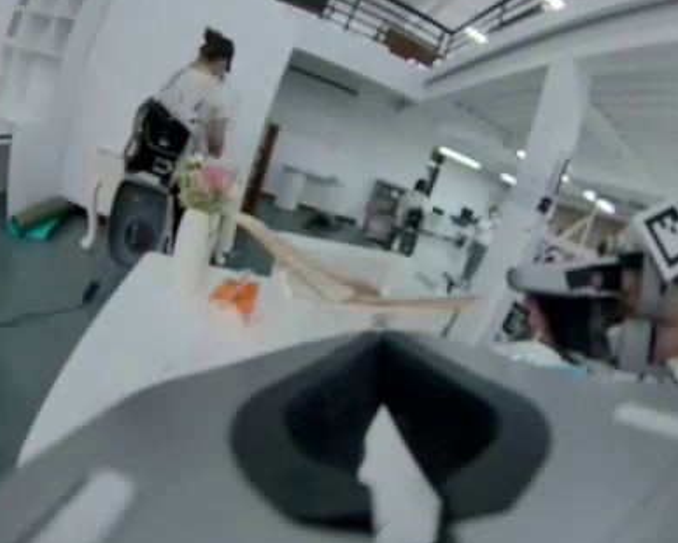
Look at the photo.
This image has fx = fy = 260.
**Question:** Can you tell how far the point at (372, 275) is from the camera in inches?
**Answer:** 27.8 in

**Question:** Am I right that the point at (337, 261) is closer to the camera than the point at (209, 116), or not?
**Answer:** Yes

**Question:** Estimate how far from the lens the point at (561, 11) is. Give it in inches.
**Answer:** 32.7 in

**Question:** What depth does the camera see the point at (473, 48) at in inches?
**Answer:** 72.7 in

